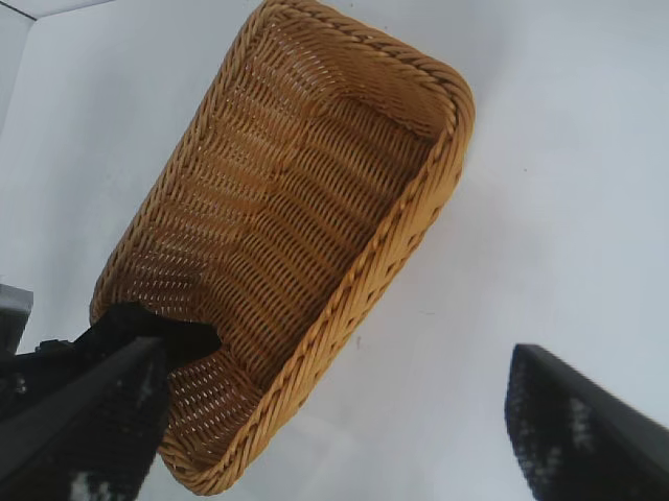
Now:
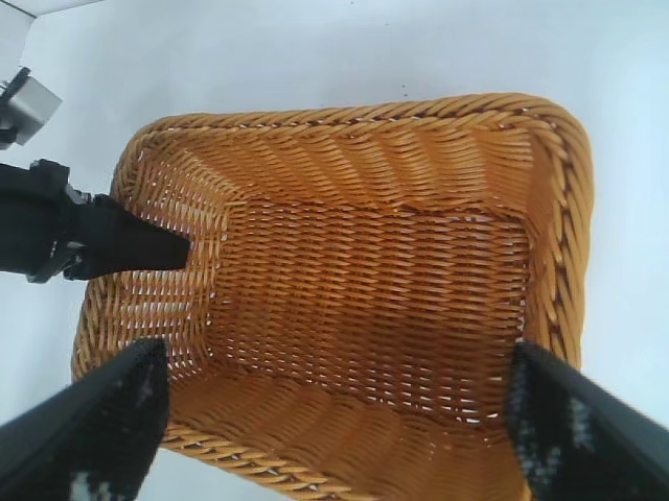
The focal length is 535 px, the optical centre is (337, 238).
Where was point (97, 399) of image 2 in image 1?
on the gripper
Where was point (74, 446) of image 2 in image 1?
on the gripper
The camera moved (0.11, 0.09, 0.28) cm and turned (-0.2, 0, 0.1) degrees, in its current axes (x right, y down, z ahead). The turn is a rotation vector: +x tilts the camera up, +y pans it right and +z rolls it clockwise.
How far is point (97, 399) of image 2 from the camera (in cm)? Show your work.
Same point in image 1: it moves with the camera, so can't triangulate
Estimated depth ≈ 8.9 cm
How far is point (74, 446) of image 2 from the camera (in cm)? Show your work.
Same point in image 1: it moves with the camera, so can't triangulate
Estimated depth ≈ 8.1 cm
